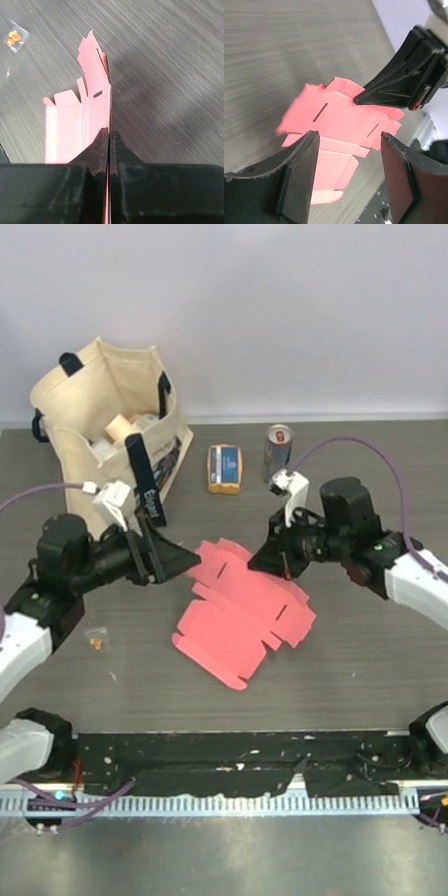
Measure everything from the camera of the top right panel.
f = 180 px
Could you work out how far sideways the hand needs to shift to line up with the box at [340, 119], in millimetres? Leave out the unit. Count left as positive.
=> 16
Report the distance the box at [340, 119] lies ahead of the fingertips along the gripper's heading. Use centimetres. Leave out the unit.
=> 8.2
